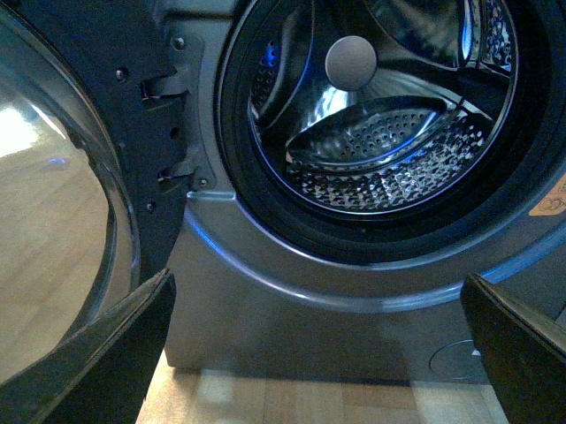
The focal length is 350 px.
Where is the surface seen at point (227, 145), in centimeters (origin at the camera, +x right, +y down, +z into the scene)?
(-5.8, -7.6, 37.5)

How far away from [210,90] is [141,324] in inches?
11.92

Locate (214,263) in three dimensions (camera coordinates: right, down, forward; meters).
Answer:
(-0.088, 0.060, 0.455)

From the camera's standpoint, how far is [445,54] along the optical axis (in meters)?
0.707

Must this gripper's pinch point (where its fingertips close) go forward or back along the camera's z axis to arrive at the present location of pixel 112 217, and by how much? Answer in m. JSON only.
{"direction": "forward", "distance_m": 0.154}

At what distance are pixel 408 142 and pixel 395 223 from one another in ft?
1.286

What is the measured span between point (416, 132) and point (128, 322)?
83.0 centimetres

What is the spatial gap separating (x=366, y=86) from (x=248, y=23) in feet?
1.630

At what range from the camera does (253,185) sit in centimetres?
40.9

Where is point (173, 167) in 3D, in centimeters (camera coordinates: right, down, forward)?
(-10.8, -4.9, 34.9)

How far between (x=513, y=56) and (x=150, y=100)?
363 millimetres

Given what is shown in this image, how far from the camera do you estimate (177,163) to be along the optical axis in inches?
13.77

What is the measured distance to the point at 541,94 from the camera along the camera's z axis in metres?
0.347

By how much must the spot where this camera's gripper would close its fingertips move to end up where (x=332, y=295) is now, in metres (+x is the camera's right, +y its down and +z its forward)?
(0.058, 0.089, 0.384)

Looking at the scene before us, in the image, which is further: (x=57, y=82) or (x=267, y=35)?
(x=267, y=35)

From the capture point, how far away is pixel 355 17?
66.5 cm

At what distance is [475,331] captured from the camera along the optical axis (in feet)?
0.297

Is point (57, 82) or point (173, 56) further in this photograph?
point (173, 56)

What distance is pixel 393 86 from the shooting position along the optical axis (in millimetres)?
748

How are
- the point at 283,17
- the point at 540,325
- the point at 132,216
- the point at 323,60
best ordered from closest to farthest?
the point at 540,325
the point at 132,216
the point at 283,17
the point at 323,60

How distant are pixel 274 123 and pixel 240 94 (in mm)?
453

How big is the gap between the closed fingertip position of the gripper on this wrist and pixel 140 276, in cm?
22.1

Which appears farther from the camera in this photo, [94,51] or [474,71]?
[474,71]

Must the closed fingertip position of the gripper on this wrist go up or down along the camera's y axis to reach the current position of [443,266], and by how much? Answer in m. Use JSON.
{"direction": "down", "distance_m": 0.045}

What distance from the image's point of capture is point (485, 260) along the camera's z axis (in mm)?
441

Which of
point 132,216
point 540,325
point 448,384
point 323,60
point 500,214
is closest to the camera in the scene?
point 540,325

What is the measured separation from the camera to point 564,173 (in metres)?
0.371
